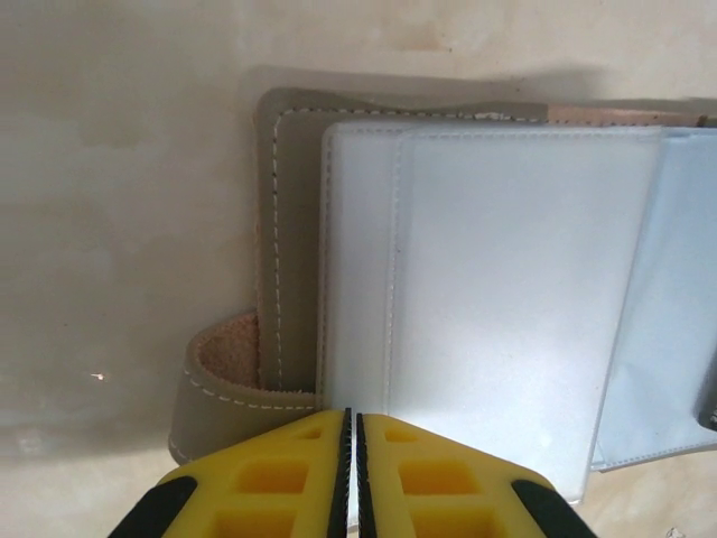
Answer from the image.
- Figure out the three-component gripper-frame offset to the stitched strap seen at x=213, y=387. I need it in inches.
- 1.0 in to the left, then 0.7 in up, then 0.3 in back
